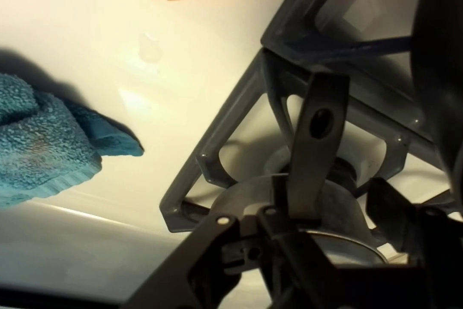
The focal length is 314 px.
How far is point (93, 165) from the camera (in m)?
0.229
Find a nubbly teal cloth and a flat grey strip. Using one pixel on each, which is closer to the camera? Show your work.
Nubbly teal cloth: pixel (43, 146), depth ≈ 19.5 cm
Flat grey strip: pixel (316, 151), depth ≈ 15.5 cm
Depths: 15.5 < 19.5
Closer: flat grey strip
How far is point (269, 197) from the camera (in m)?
0.223
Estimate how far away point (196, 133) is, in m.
0.252
